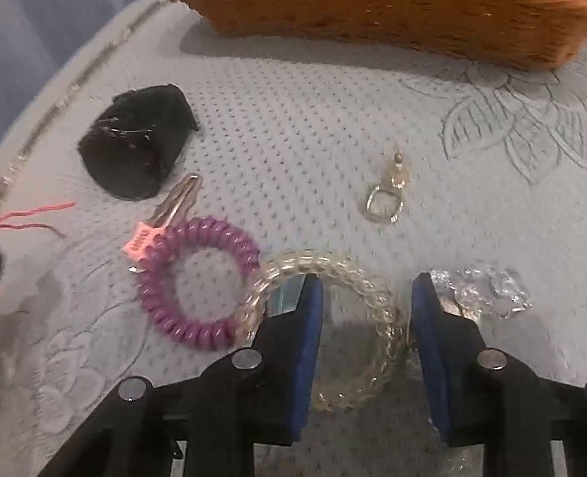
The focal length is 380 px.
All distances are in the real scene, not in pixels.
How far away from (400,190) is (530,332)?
0.241 ft

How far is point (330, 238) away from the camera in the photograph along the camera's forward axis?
0.472 ft

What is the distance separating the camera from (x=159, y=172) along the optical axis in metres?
0.18

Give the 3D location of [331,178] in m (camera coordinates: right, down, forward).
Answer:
(0.016, -0.025, 0.158)

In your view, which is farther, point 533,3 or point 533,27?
point 533,27

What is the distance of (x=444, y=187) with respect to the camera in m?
0.14

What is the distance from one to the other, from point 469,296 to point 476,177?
0.05m

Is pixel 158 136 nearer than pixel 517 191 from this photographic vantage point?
No

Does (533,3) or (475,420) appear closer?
(475,420)

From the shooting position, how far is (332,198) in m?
0.15

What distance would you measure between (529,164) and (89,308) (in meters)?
0.21

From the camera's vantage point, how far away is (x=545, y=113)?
143 mm

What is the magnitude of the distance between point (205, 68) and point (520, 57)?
0.19 metres

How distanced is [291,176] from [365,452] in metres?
0.11

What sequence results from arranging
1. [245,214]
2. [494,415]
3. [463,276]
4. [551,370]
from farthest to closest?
[245,214] > [463,276] > [551,370] > [494,415]

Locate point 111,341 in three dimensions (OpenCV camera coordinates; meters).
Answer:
(-0.082, 0.046, 0.152)

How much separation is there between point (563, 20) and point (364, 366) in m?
0.16

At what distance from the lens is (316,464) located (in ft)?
0.35

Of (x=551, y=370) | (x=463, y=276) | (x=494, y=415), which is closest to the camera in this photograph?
(x=494, y=415)

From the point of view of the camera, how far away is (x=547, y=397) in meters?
0.06

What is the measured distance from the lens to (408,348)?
0.383ft

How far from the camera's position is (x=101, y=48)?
340 millimetres

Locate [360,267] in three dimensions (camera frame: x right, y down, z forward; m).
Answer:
(0.023, 0.010, 0.133)
